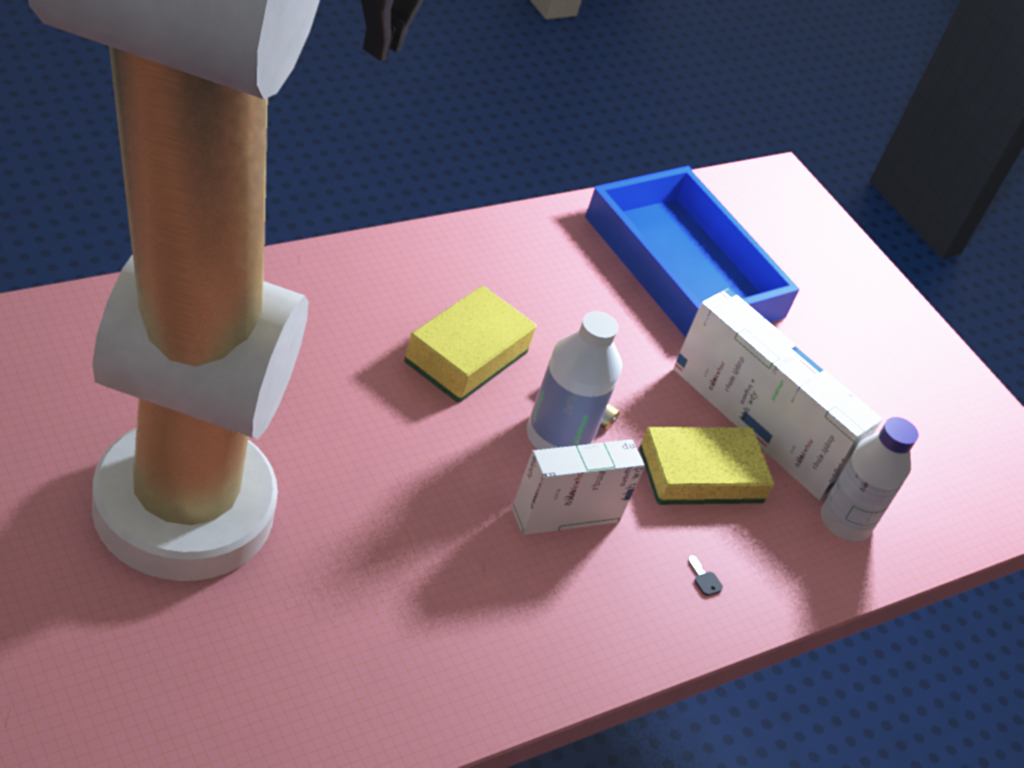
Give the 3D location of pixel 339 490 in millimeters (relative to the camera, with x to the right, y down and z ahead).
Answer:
(-141, 87, 1237)

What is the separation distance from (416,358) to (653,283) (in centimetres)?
27.7

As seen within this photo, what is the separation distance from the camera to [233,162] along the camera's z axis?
0.828m

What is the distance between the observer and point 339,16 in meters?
3.085

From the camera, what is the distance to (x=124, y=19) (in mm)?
708

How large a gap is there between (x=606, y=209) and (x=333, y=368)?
355 millimetres

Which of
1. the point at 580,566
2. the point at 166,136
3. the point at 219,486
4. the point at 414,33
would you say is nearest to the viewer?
the point at 166,136

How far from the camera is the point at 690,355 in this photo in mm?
1403

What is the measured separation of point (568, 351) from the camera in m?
1.252

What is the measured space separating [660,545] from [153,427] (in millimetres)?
442

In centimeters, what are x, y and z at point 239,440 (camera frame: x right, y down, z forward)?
(-19.7, 4.1, 109.8)

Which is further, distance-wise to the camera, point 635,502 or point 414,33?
point 414,33

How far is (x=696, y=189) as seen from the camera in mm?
1576

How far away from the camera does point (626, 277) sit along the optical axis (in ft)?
4.938

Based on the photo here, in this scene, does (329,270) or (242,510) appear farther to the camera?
(329,270)

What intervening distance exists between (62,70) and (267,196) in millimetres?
475

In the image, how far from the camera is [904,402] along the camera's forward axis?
1.470 m
